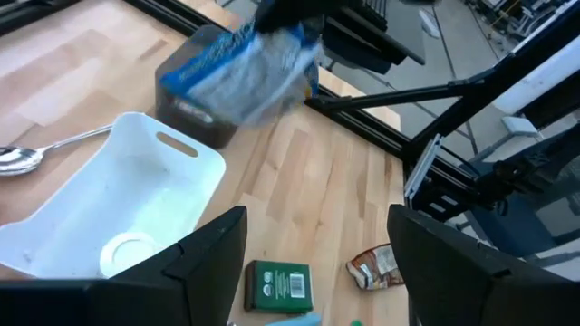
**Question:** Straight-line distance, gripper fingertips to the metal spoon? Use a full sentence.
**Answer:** Right now, the metal spoon is 383 mm from the gripper tips.

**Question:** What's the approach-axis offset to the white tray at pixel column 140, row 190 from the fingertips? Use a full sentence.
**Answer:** The white tray lies ahead of the gripper tips, along the gripper axis, by 247 mm.

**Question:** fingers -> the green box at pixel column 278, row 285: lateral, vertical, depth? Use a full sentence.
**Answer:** For the tool tip to get to the green box, move it 28 mm left, 209 mm down and 195 mm forward.

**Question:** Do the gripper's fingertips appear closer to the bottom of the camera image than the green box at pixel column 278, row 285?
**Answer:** No.

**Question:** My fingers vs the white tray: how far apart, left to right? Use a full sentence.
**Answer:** The side-to-side move that centers the gripper on the white tray is 209 mm left.

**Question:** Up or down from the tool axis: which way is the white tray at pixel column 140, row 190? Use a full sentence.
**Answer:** In the tool frame, pointing straight at the white tray at pixel column 140, row 190 requires the gripper to move down.

